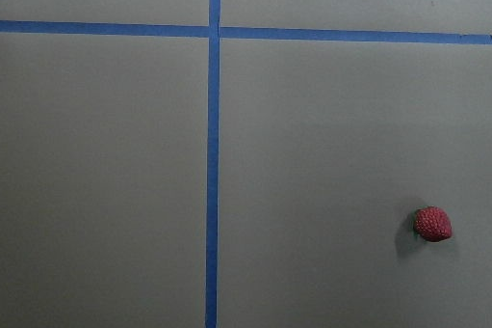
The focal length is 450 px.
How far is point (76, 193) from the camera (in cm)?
38.6
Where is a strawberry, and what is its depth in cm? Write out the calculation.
Location: (432, 223)
Endpoints: (432, 206), (432, 241)
Size in the image = 241 − 206 = 35 px
Real size ≈ 3.0 cm
Depth = focal length × real size ÷ size in the image = 450 × 3.0 ÷ 35 = 38.6 cm
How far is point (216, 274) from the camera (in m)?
0.40
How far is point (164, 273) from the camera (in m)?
0.39
